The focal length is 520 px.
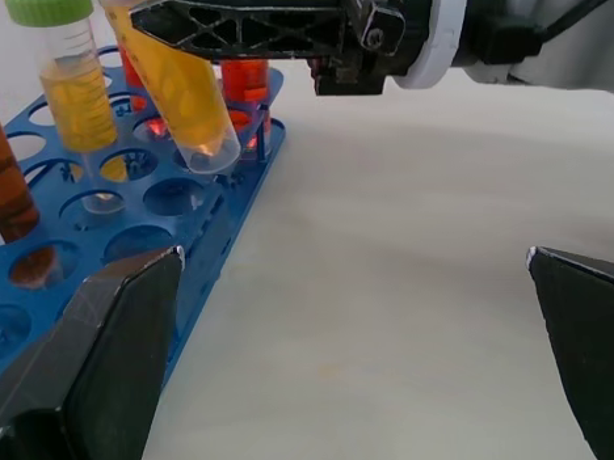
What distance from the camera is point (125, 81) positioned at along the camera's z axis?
318 millimetres

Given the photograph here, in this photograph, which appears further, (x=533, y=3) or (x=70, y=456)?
(x=533, y=3)

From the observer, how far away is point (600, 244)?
282 millimetres

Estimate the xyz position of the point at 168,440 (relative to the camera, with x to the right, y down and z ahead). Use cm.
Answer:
(-5.4, 8.3, 20.1)

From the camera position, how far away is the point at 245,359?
22.9 centimetres

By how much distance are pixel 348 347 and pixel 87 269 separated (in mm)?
116

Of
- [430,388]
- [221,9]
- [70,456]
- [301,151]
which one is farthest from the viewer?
[301,151]

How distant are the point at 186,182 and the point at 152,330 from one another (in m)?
0.175

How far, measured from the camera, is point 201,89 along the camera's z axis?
8.71 inches

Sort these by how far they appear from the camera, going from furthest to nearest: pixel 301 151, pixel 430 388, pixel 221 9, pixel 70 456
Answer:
pixel 301 151
pixel 430 388
pixel 221 9
pixel 70 456

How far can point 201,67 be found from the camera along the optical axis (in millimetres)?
215

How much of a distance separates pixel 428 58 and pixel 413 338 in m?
0.122

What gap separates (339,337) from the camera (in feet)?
0.778

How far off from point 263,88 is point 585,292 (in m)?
0.256

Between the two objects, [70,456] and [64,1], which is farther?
[64,1]

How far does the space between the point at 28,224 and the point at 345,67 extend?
0.149 m

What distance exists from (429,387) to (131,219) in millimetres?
148

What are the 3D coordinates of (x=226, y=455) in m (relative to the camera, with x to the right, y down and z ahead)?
(-0.031, 0.087, 0.196)

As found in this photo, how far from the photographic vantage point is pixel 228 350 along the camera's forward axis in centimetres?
23.3

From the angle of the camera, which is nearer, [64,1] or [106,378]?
[106,378]

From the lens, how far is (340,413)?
209mm

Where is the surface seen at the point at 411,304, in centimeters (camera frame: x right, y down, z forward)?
(5.0, 3.6, 25.0)

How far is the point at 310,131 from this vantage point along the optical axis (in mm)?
367
